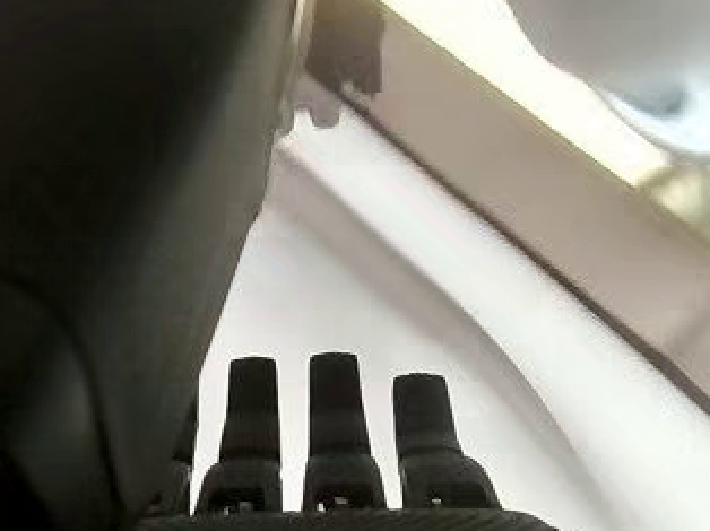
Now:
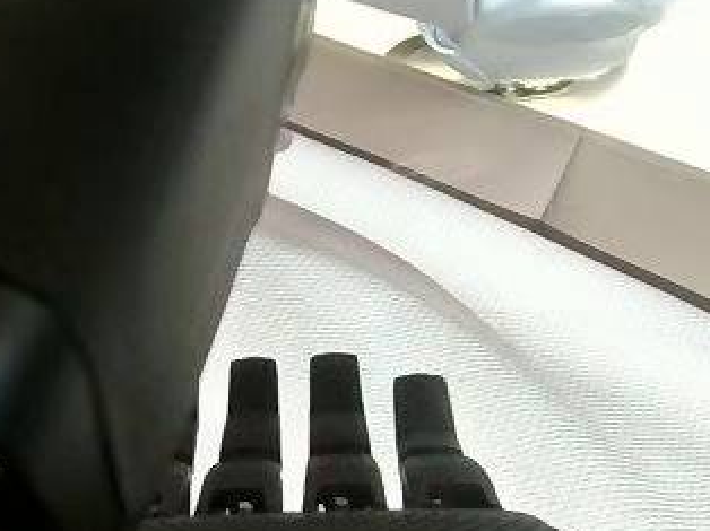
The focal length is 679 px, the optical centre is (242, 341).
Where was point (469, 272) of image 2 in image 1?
[564, 376]
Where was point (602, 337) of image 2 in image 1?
[685, 488]
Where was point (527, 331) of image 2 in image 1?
[608, 458]
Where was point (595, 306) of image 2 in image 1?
[687, 451]
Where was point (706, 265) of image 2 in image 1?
out of view
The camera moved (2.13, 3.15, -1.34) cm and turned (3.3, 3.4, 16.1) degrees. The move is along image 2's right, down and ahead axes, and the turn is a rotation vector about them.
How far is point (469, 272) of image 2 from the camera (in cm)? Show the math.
Same point in image 1: (564, 376)
Lens distortion: small
Without the rotation = (564, 376) rotated by (-3.3, -3.4, -16.1) degrees = (519, 330)
Shift in y = 330 − 272 = 58 px
Pixels from centre = 330 − 341 = -11 px
Depth = (focal length × move down − pixels from centre × move ahead) / shift = (679 × 3.15 − (-11) × (-1.34)) / 58 = (2138.85 − 14.74) / 58 = 2124.11 / 58 = 36.6 cm
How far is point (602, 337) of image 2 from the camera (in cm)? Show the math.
Same point in image 1: (685, 488)
Lens distortion: small
Without the rotation = (685, 488) rotated by (-3.3, -3.4, -16.1) degrees = (661, 402)
Shift in y = 402 − 337 = 65 px
Pixels from centre = 402 − 341 = 61 px
Depth = (focal length × move down − pixels from centre × move ahead) / shift = (679 × 3.15 − 61 × (-1.34)) / 65 = (2138.85 − (-81.74)) / 65 = 2220.59 / 65 = 34.2 cm
